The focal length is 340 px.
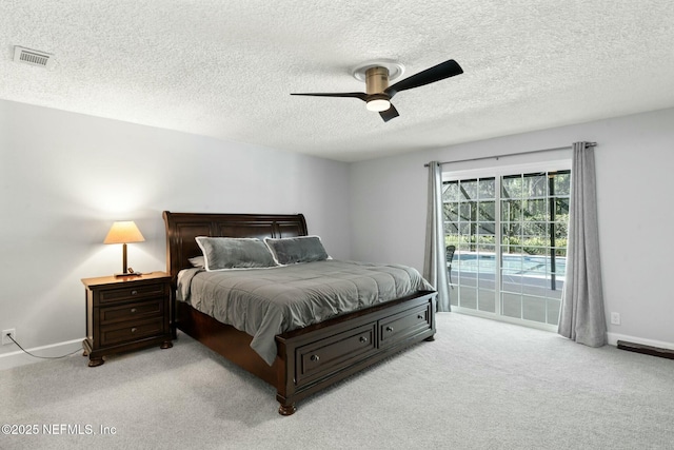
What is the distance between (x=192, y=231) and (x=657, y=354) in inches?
199

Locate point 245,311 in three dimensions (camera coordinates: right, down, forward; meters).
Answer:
(-0.72, 0.68, 2.69)

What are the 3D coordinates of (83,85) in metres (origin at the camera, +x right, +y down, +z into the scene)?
(-2.08, -1.14, 2.80)

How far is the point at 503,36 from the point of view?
206 centimetres

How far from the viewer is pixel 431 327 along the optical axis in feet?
12.2

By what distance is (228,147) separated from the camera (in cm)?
463

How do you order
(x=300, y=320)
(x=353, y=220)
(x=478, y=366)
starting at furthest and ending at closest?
(x=353, y=220), (x=478, y=366), (x=300, y=320)

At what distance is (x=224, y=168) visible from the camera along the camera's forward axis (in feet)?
15.1

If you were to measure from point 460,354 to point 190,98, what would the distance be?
11.6ft

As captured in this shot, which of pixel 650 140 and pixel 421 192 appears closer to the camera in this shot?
pixel 650 140

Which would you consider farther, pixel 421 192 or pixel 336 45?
pixel 421 192

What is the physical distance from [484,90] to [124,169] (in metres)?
3.75

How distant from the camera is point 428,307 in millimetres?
3734

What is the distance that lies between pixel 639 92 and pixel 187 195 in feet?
15.6

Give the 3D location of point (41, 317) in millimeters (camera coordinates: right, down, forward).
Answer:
(-2839, 891, 3271)

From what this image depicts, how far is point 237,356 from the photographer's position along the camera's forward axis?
2869 millimetres

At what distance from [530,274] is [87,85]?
5.05 metres

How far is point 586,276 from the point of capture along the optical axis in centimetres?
367

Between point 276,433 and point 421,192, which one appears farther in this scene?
point 421,192

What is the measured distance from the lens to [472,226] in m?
4.85

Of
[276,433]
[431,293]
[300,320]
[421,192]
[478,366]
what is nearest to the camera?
[276,433]

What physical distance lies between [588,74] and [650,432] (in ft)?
8.15

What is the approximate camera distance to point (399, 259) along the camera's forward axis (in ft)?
18.1
